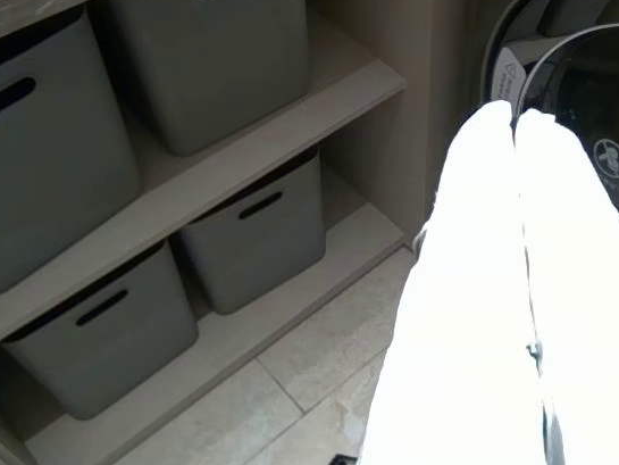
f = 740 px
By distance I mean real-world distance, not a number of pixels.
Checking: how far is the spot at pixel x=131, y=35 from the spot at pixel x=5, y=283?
Around 13.0in
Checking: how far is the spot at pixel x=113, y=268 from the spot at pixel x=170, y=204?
Around 5.5in
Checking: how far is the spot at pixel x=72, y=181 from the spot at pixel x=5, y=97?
Around 6.2in
